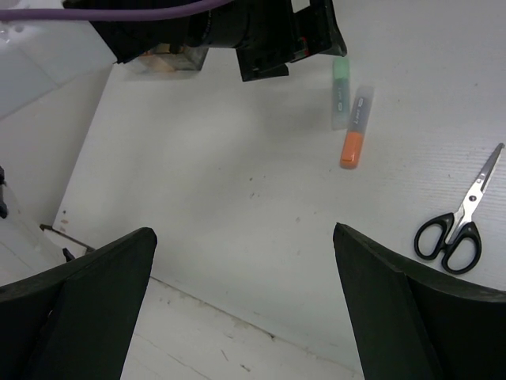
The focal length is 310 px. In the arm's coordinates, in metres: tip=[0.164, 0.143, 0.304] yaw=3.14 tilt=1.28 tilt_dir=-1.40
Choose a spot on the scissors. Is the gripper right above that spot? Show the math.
Scissors: at (457, 226)
Spot straight below the gripper: (366, 278)
Error right in the picture ≈ 0.107 m
Error up in the picture ≈ 0.049 m
Picture right, in the arm's axes = (cos(yaw), sin(yaw)) = (cos(3.14), sin(3.14)) = (-1.000, 0.002)
Picture up, in the arm's axes = (-sin(yaw), cos(yaw)) = (-0.002, -1.000)
Move = error right * picture right + error up * picture up = 0.107 * (-1.000, 0.002) + 0.049 * (-0.002, -1.000) = (-0.107, -0.049) m
New position = tip + move = (0.164, 0.143) + (-0.107, -0.049) = (0.057, 0.094) m
Length of the move = sqrt((-0.107)^2 + (-0.049)^2) = 0.118 m
Lined up (within 0.02 m)? 0.118 >= 0.02, so no
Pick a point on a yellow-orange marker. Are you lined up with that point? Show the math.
Yellow-orange marker: at (352, 150)
Spot straight below the gripper: (366, 278)
Error right in the picture ≈ 0.007 m, after correcting for the viewing angle (in raw pixels, the point is left of the landing spot)
Error up in the picture ≈ 0.164 m
Picture right, in the arm's axes = (cos(yaw), sin(yaw)) = (cos(3.14), sin(3.14)) = (-1.000, 0.002)
Picture up, in the arm's axes = (-sin(yaw), cos(yaw)) = (-0.002, -1.000)
Move = error right * picture right + error up * picture up = 0.007 * (-1.000, 0.002) + 0.164 * (-0.002, -1.000) = (-0.007, -0.164) m
New position = tip + move = (0.164, 0.143) + (-0.007, -0.164) = (0.157, -0.021) m
Length of the move = sqrt((-0.007)^2 + (-0.164)^2) = 0.164 m
Lined up (within 0.02 m)? 0.164 >= 0.02, so no
